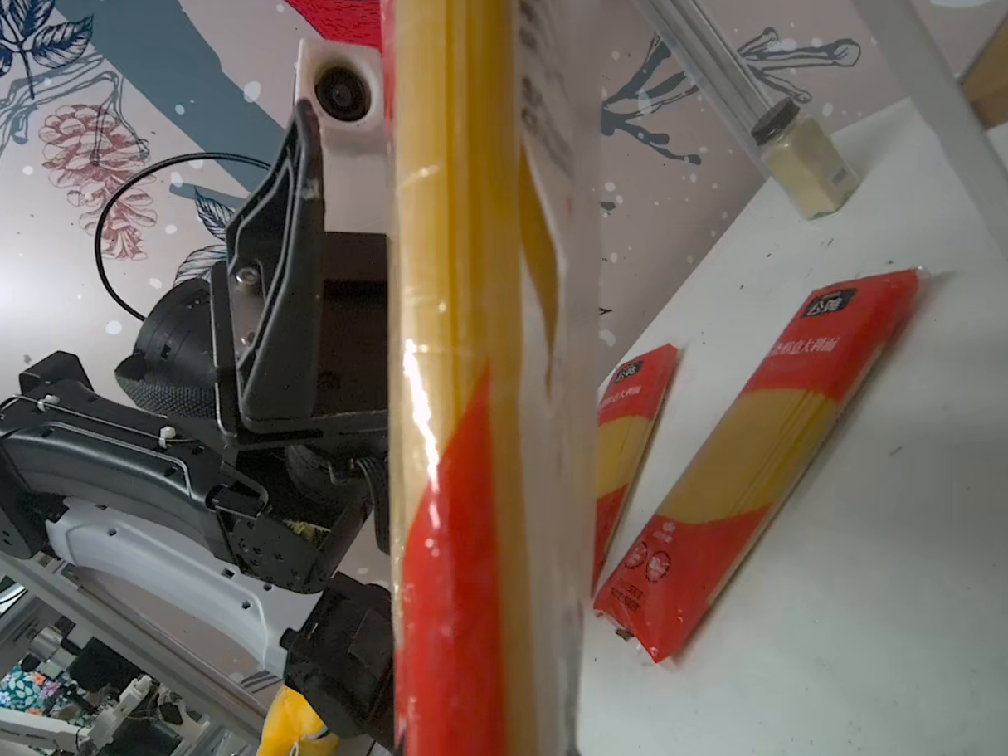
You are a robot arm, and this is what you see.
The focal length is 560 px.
In real life, the small spice jar is about 111 millimetres long.
